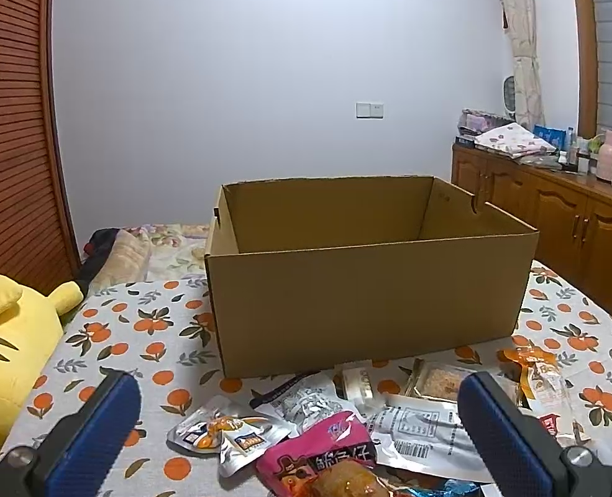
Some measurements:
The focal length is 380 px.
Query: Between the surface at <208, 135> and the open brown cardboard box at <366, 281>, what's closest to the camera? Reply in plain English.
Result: It looks like the open brown cardboard box at <366, 281> is nearer.
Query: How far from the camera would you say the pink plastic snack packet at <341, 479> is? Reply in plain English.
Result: About 7.7 in from the camera.
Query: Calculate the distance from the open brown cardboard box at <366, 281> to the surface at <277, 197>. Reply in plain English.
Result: roughly 9.4 in
